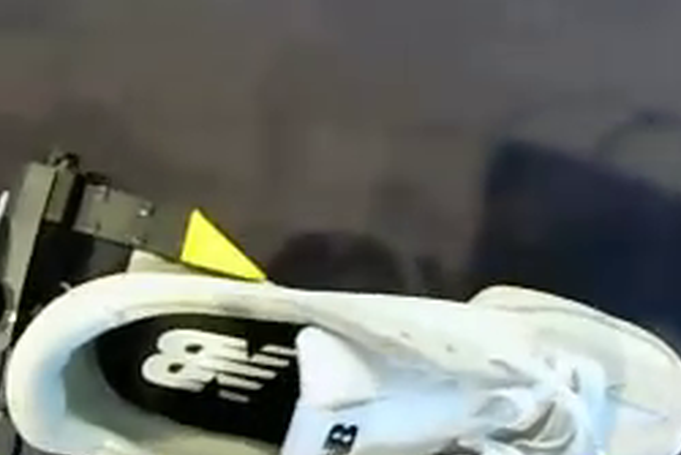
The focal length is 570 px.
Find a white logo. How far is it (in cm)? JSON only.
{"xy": [189, 358], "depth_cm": 21.5}
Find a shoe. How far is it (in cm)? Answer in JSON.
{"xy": [273, 399], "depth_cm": 22.5}
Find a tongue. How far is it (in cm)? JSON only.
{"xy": [371, 418], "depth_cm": 16.2}
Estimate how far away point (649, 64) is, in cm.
29.9
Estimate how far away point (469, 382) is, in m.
0.175
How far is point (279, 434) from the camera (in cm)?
22.9
